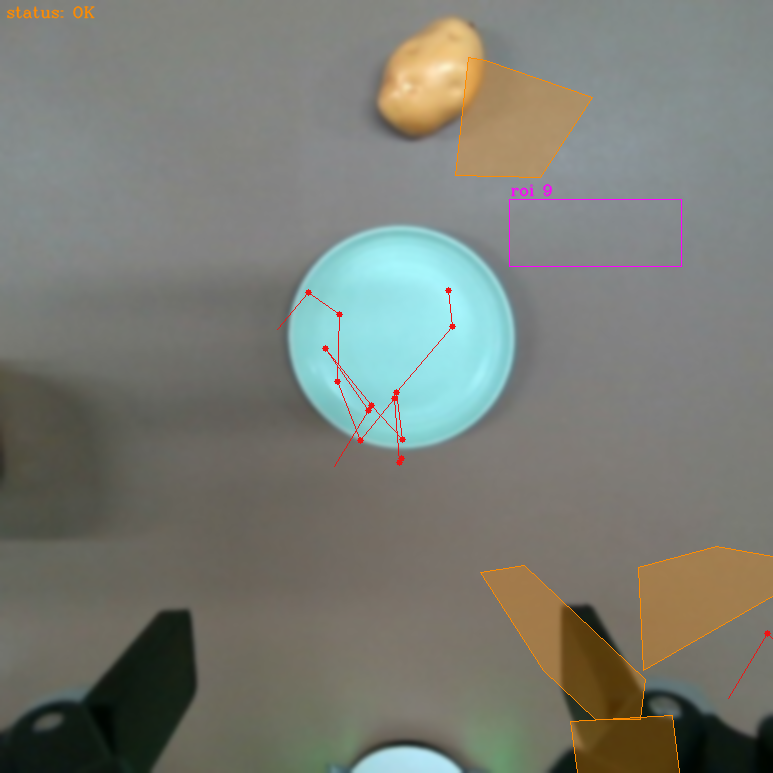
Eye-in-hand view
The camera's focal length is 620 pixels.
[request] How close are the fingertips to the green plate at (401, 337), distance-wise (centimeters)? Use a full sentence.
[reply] Right now, the green plate at (401, 337) is 41.7 centimetres from the gripper tips.
